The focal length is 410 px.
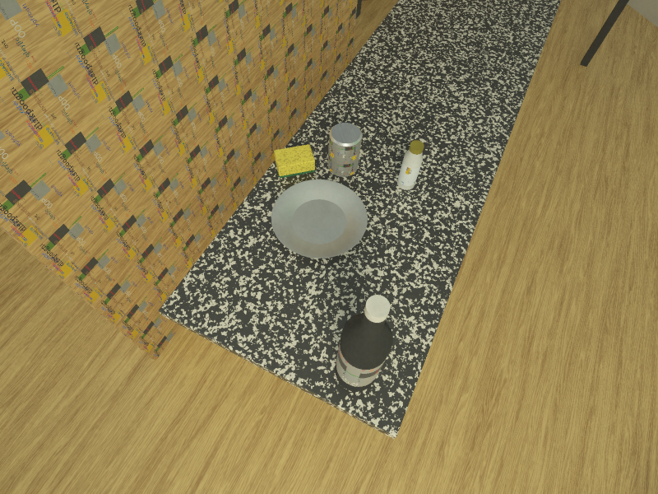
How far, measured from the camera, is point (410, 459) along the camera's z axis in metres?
1.49

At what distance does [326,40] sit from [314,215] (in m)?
1.28

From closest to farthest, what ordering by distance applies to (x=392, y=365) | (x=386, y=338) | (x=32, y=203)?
1. (x=386, y=338)
2. (x=392, y=365)
3. (x=32, y=203)

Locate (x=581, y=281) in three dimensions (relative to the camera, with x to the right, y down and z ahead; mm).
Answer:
(1156, 160, 1890)

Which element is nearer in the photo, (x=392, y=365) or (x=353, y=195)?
(x=392, y=365)

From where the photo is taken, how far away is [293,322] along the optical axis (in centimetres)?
80.8

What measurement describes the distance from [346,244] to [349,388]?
300 millimetres

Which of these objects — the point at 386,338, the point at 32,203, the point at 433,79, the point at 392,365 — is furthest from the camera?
the point at 433,79

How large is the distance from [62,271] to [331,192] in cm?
68.8

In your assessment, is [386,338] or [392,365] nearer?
[386,338]

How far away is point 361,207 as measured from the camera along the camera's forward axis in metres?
0.94

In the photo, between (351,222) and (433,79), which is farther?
(433,79)

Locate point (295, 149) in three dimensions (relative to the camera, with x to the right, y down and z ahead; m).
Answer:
(-0.080, -0.234, 0.993)

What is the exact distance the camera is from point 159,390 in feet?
5.18

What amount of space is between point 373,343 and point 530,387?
4.492ft

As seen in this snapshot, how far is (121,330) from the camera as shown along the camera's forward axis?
52.74 inches

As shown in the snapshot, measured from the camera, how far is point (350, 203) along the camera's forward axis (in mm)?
947

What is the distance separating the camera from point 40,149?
0.83 meters

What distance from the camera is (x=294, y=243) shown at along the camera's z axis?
2.906ft

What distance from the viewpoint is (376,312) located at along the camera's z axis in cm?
50.2

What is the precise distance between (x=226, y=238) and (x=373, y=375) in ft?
1.45

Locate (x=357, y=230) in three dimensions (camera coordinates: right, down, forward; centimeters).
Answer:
(6.2, -3.7, 90.7)

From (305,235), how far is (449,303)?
43.55 inches
